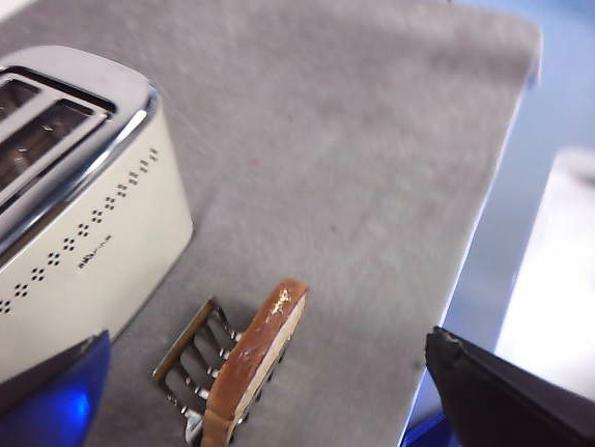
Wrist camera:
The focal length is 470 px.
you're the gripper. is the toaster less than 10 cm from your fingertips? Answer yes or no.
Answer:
no
